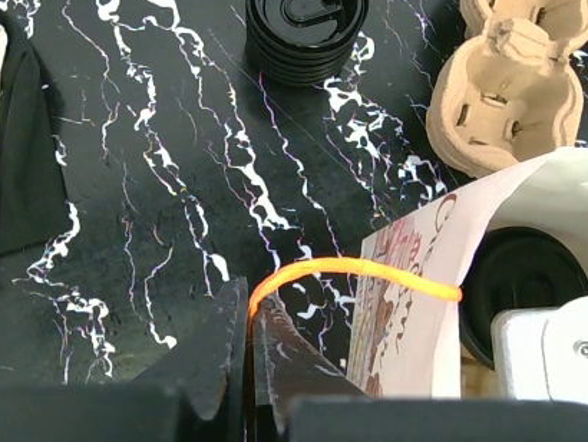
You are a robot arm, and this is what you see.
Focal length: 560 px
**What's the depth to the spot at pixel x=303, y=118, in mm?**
475

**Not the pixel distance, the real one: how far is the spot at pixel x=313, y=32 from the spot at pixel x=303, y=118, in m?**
0.076

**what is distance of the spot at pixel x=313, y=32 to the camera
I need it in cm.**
42.4

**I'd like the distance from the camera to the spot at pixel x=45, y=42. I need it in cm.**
45.6

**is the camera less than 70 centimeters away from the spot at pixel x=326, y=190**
yes

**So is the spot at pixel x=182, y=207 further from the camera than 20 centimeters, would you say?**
yes

